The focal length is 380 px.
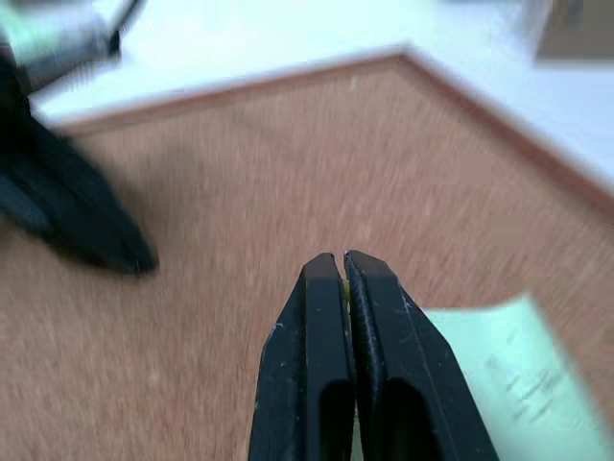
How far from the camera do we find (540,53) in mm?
256

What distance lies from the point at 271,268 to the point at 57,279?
0.081 metres

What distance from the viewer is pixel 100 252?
0.418ft

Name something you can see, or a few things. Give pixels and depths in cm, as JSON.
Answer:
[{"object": "green note", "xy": [504, 370], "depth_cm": 9.6}]

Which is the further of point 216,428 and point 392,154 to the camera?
point 392,154

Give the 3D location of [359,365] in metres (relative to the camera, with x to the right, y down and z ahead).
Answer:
(0.011, 0.025, 0.069)

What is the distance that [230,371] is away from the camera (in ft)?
0.357

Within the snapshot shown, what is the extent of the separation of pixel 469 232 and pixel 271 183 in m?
0.084

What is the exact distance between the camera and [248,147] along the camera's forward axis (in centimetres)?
19.3

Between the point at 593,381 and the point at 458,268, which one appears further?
the point at 458,268

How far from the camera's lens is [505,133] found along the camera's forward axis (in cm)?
18.2

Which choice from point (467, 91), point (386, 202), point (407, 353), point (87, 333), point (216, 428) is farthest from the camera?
point (467, 91)

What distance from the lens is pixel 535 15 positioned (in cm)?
26.7

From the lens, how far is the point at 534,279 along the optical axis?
0.122 m

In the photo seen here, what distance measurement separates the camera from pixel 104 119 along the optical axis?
0.229 metres

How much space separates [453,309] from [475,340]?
14mm

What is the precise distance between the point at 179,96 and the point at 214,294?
165mm

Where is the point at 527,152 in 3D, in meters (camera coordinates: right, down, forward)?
(0.102, -0.036, 0.169)
